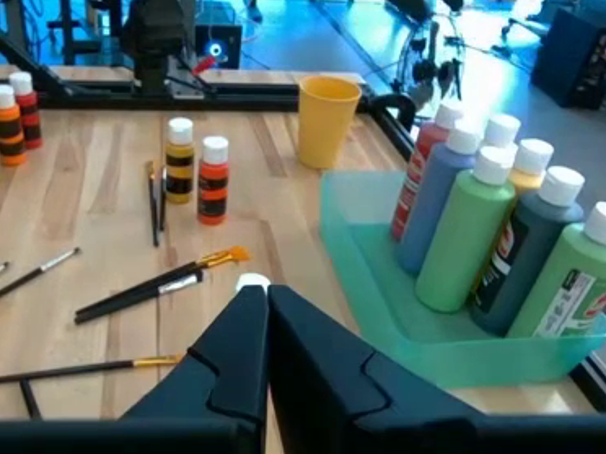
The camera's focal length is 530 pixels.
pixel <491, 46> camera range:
4.0m
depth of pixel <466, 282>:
0.5m
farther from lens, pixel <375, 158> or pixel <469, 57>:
pixel <469, 57>
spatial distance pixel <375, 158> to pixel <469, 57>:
3.5m
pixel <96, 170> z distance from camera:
0.6m
